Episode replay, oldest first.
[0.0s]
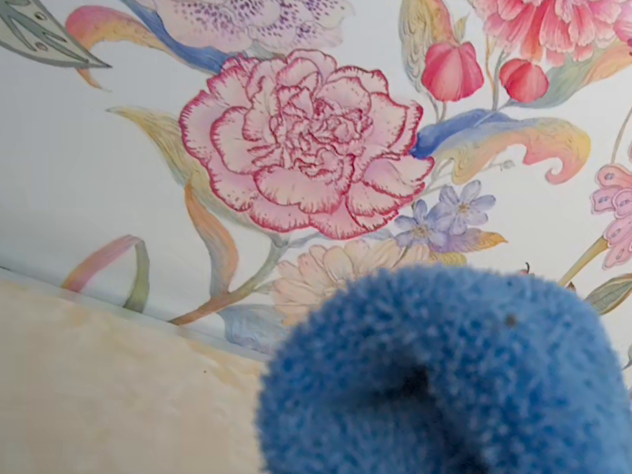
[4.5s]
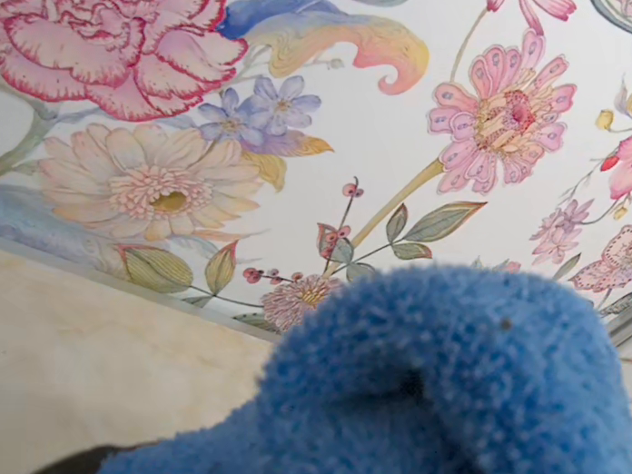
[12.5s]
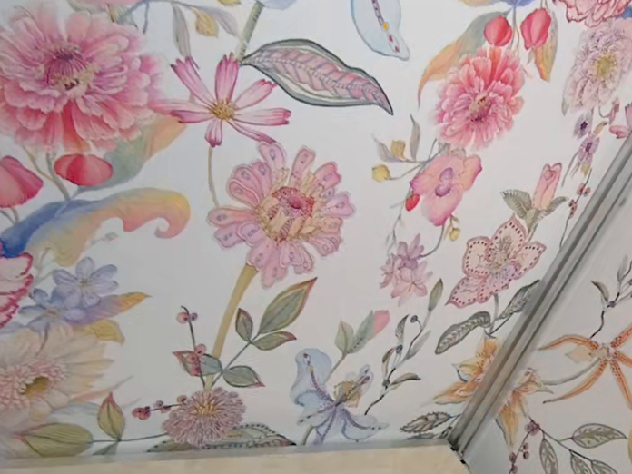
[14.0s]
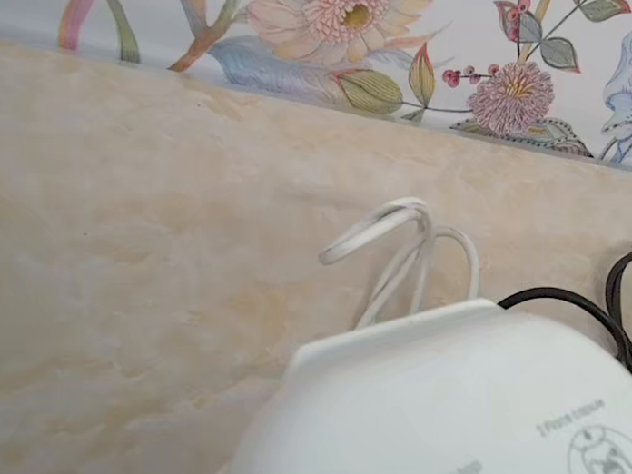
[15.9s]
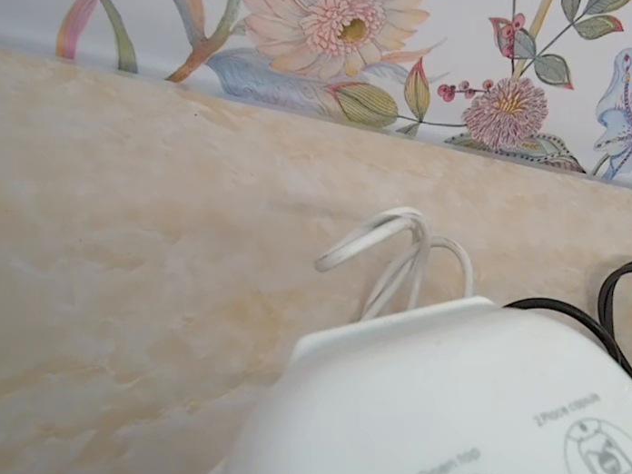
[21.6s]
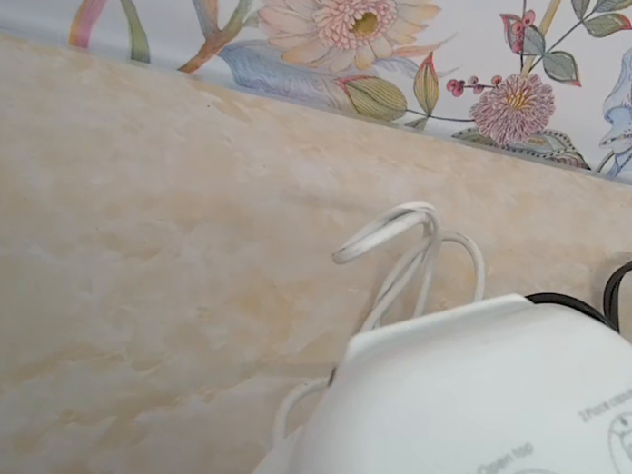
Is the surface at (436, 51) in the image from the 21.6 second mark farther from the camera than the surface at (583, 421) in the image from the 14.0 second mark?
Yep
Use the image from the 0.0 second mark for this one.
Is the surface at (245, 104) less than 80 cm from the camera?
Yep
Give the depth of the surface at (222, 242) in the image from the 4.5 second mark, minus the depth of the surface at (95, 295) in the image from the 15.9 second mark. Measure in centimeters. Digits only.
16.0
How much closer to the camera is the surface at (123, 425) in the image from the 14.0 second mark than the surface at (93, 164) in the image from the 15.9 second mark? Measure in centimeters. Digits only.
10.5
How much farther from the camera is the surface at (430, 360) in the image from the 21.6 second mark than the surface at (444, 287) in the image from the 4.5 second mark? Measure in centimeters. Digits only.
4.4
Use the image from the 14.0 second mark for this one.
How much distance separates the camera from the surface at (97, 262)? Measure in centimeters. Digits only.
38.4
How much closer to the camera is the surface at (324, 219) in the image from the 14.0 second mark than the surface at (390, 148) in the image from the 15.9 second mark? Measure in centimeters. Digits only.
9.1
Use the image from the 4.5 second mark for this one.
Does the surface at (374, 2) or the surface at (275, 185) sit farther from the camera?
surface at (275, 185)
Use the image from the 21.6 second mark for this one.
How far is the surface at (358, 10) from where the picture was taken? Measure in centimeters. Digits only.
51.1
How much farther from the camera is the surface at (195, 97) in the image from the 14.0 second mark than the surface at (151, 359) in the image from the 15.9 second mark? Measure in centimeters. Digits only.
13.4
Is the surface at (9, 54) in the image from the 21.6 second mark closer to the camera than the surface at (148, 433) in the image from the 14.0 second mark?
Nope
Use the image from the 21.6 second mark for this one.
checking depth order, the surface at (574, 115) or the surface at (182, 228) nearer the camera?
surface at (182, 228)
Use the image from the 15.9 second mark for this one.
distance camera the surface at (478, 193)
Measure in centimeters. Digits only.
54.4
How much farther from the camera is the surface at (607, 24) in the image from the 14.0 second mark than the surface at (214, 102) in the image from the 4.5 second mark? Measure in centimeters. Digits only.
9.4
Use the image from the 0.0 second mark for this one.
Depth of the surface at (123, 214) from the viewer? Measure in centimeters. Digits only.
43.4
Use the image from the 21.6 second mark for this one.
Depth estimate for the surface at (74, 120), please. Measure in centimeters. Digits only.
44.5
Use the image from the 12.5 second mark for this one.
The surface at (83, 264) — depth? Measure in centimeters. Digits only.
60.5
